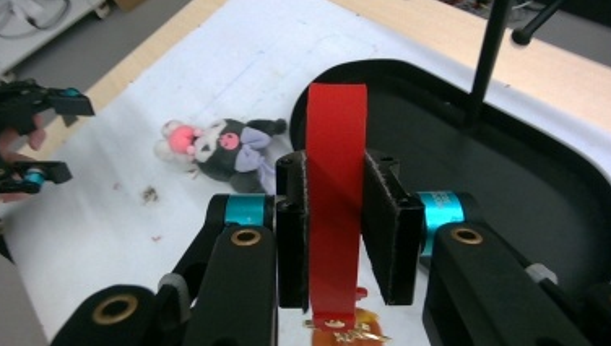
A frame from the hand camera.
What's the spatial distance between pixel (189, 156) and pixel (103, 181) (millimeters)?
The actual distance between pixel (189, 156) and pixel (103, 181) is close to 151 mm.
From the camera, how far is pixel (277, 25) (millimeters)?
The camera depth at pixel (277, 25) is 472 mm.
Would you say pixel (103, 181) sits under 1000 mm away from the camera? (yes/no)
Yes
